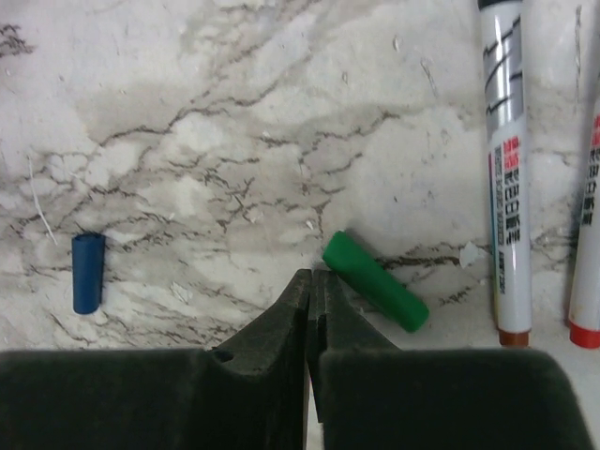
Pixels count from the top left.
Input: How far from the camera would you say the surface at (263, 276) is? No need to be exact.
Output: 6 in
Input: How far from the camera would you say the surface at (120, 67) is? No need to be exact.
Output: 6 in
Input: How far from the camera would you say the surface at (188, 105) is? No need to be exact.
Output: 6 in
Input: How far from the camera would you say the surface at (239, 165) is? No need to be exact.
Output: 6 in
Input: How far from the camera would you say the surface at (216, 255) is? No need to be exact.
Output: 7 in
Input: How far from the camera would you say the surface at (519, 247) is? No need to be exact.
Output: 4 in
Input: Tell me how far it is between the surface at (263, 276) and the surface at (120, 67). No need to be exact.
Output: 4 in
